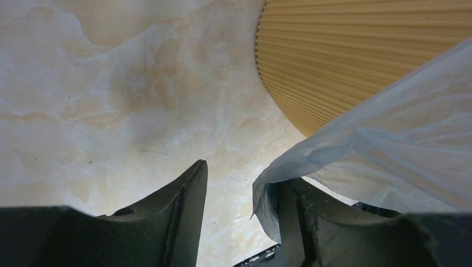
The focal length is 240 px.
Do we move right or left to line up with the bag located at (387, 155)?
right
